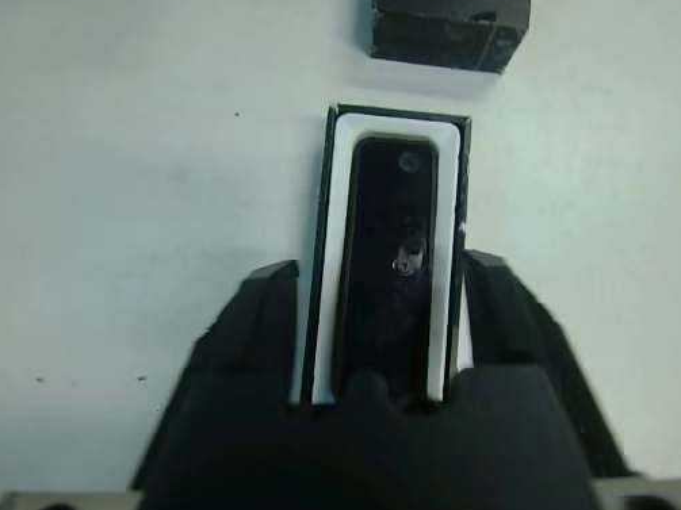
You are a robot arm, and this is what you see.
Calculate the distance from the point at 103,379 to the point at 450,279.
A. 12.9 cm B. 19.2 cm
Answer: A. 12.9 cm
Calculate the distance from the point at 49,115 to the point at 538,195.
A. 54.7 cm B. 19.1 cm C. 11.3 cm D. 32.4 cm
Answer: B. 19.1 cm
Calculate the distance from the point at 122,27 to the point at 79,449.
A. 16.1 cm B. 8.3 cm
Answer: A. 16.1 cm
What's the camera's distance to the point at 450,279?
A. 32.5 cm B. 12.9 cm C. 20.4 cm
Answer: B. 12.9 cm
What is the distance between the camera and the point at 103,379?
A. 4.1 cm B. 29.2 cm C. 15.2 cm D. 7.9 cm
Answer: C. 15.2 cm
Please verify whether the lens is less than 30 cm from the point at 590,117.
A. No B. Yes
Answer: B. Yes
